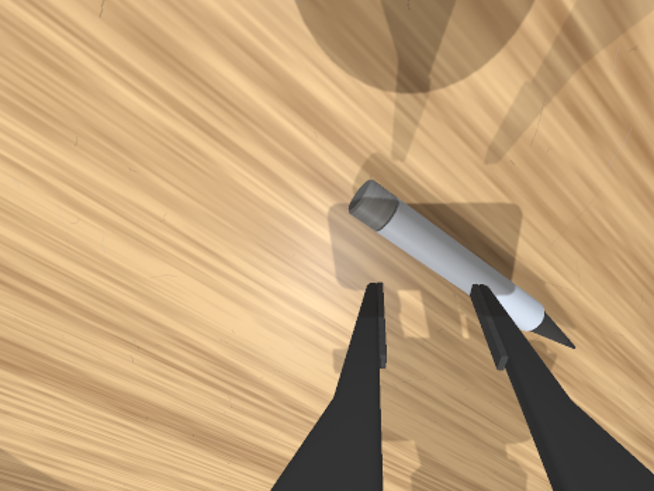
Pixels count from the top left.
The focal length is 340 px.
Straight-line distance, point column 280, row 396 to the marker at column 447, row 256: 13.8 centimeters.
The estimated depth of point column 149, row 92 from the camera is 11.9 centimeters.
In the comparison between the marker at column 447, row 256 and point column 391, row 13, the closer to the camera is point column 391, row 13.
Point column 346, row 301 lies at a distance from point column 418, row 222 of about 5.8 centimeters.
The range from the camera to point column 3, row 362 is 21.1 centimeters.
